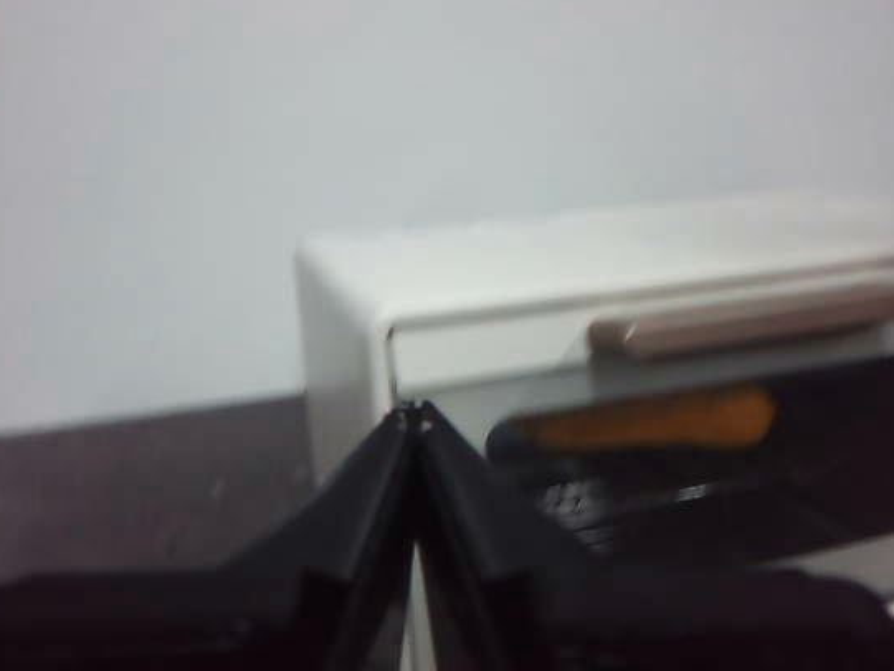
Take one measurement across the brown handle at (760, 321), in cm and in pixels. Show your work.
True span ≈ 1.7 cm
Endpoints: (757, 298), (763, 342)
Span in pixels = √((763 - 757)² + (342 - 298)²) = 44 px
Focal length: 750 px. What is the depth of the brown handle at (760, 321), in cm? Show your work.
Depth = focal length · true span / span in pixels = 750 · 1.7 / 44 = 29.0 cm
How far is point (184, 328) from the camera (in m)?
0.745
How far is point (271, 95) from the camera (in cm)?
73.6
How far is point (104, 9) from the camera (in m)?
0.693
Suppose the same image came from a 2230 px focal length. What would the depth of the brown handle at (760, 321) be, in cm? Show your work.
Depth = focal length · true span / span in pixels = 2230 · 1.7 / 44 = 86.2 cm
